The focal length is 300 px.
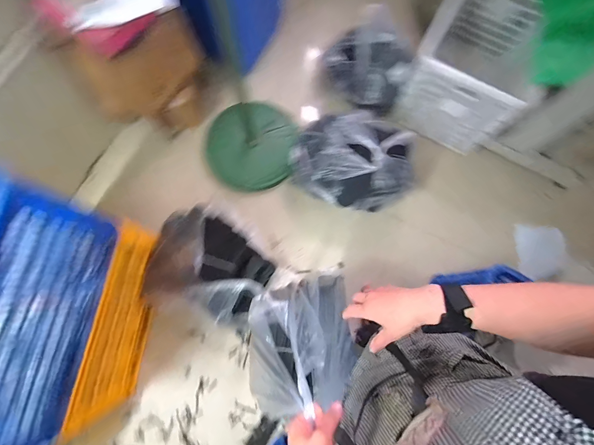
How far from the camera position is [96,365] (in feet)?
2.79

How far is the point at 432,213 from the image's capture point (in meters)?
1.16

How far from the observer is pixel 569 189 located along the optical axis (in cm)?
113.4

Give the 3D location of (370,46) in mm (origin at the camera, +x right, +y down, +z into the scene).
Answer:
(271, -649, 1081)

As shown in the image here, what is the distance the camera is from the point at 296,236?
121.2cm

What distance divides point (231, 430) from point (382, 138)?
1163 mm

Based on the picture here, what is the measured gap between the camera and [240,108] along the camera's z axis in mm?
1153

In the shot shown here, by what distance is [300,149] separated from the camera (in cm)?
109.7

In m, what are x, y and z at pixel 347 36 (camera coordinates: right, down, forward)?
(0.189, -0.697, 1.103)

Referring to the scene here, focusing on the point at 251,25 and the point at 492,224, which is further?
the point at 251,25

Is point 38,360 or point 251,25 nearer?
point 38,360

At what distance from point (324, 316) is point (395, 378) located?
0.23 m

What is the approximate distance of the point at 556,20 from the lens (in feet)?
3.03

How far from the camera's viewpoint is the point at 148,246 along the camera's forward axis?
100.2 cm

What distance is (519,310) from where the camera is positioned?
0.35 meters

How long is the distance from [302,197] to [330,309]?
594 mm

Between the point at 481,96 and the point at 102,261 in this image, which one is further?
the point at 481,96

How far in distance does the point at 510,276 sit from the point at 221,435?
3.544ft

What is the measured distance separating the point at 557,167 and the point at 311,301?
1085 millimetres

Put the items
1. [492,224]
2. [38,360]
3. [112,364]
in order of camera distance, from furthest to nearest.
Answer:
1. [492,224]
2. [112,364]
3. [38,360]

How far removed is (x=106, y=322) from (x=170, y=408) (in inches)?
17.37

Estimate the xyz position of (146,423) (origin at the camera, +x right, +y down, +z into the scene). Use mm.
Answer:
(-539, 718, 1062)

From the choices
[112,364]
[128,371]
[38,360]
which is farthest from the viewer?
[128,371]
